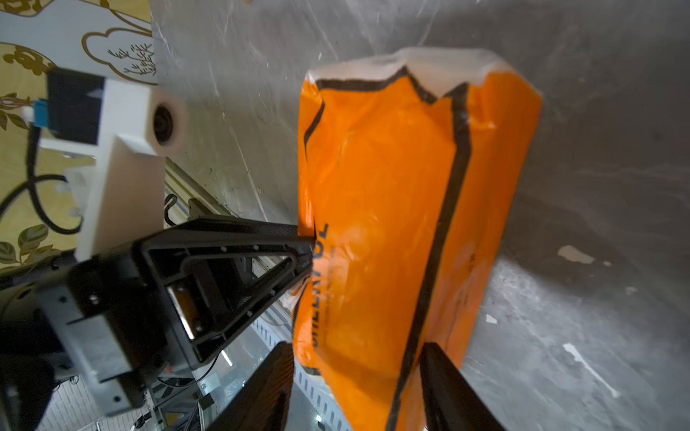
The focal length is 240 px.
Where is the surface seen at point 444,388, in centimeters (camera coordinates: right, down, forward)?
(2.7, 4.7, 7.1)

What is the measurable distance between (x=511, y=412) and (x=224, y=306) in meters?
0.18

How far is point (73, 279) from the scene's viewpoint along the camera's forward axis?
10.0 cm

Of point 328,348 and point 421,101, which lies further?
point 328,348

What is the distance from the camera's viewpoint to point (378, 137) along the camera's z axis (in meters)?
0.08

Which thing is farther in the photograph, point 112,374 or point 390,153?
point 112,374

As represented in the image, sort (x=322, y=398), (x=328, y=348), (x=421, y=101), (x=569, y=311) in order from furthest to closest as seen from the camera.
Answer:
1. (x=322, y=398)
2. (x=569, y=311)
3. (x=328, y=348)
4. (x=421, y=101)

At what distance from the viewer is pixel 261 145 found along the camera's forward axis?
0.864 ft

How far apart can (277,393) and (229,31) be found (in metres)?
0.33

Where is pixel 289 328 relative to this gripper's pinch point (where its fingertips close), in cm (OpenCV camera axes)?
(-7.5, 7.3, 19.2)

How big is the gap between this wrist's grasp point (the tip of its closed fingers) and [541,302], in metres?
0.10

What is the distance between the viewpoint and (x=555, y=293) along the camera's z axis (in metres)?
0.12

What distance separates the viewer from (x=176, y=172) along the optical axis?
0.46 metres

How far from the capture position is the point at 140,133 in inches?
4.68

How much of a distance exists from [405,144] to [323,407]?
0.978 ft

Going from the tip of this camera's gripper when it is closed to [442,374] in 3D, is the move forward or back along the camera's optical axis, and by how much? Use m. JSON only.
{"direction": "back", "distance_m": 0.019}

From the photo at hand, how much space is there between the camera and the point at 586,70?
0.326 feet

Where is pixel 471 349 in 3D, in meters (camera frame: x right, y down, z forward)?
(0.074, 0.077, 0.150)

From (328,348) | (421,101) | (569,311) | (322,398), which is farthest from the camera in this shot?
(322,398)

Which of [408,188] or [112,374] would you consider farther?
[112,374]

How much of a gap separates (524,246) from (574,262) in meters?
0.02

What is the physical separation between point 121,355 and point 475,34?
0.22 metres

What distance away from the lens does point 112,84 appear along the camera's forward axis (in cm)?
11.5

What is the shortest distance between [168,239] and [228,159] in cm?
22.8

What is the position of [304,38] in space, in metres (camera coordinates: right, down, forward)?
(-0.039, -0.136, 0.197)

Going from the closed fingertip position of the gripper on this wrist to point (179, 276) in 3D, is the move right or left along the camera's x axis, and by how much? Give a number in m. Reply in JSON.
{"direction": "left", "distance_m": 0.087}

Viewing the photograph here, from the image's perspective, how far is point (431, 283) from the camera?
7.9 centimetres
